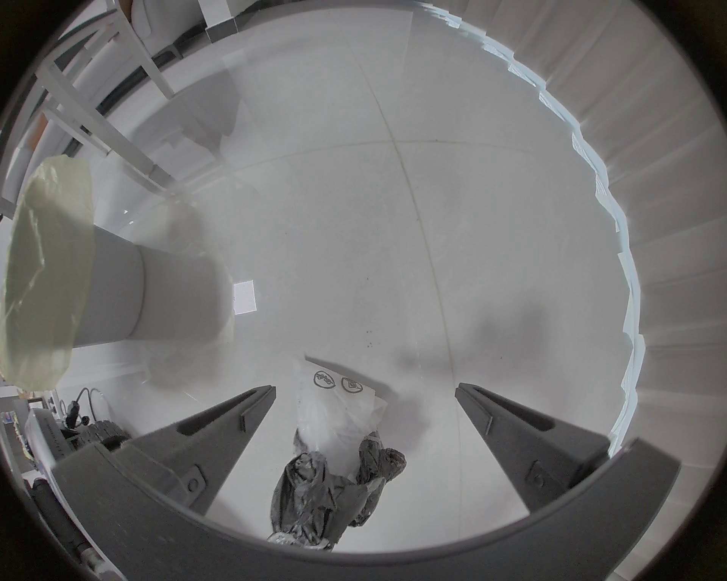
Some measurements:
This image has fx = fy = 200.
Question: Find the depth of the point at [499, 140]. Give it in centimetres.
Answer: 28.2 centimetres

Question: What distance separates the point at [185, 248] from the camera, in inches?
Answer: 9.0 inches

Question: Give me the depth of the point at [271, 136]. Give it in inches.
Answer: 10.1 inches

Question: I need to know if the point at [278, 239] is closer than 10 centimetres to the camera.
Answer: no

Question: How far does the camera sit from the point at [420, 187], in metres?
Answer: 0.255 metres

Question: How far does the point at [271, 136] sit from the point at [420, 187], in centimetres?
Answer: 25.7 centimetres

